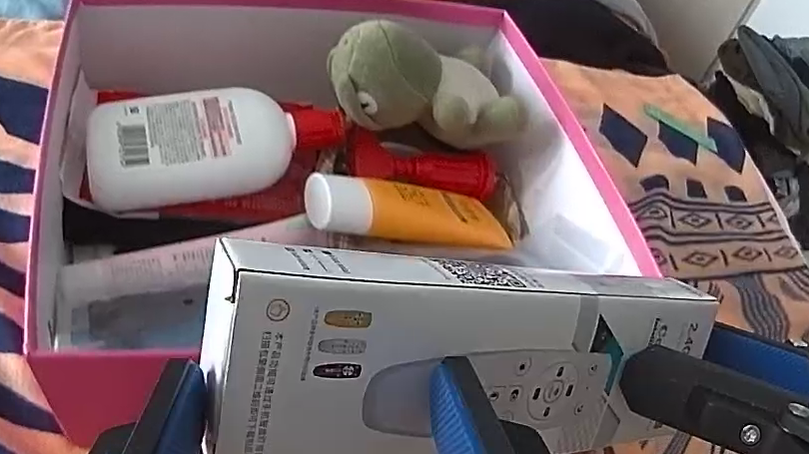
the on-screen vertical direction for getting the pink box at (x=120, y=393) to the white bottle is up
the depth move for the white bottle to reach the pink box at (x=120, y=393), relative to the camera, is closer
